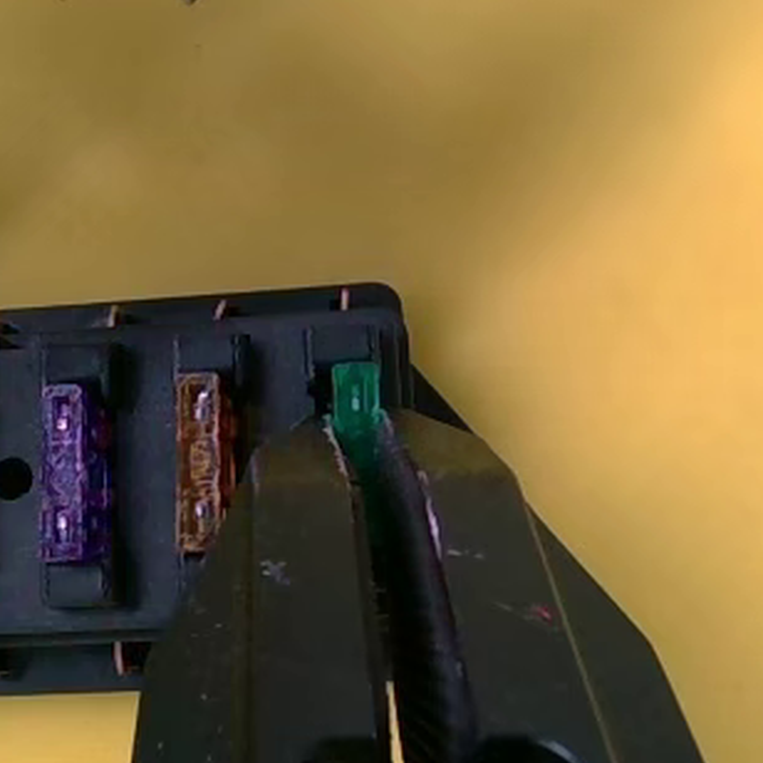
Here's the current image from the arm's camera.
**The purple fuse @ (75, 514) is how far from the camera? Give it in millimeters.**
Around 113mm.

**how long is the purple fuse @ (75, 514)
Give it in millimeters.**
Around 20mm.

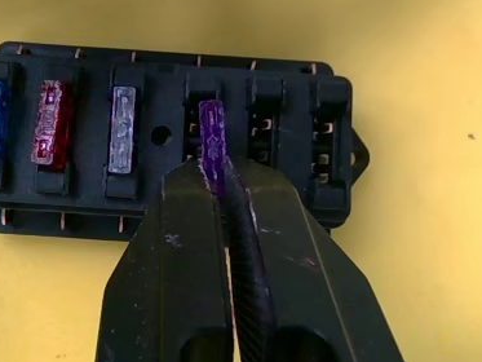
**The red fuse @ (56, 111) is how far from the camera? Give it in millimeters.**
Around 119mm.

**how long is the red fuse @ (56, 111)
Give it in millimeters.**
Around 20mm.

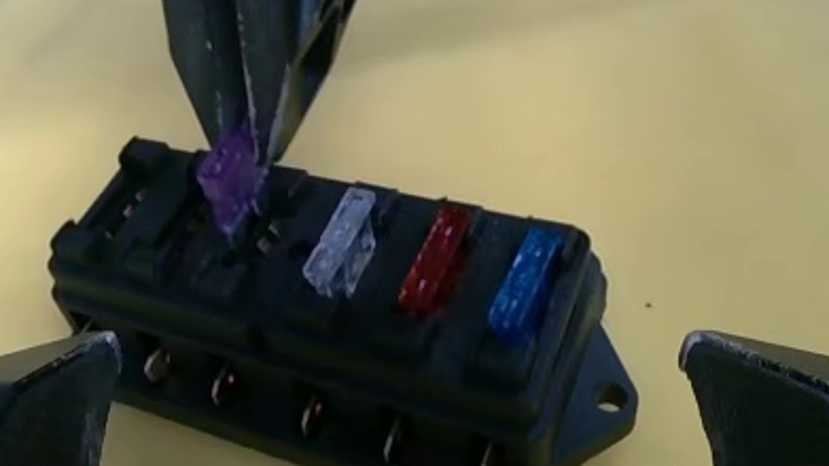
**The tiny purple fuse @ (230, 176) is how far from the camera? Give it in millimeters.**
Around 133mm.

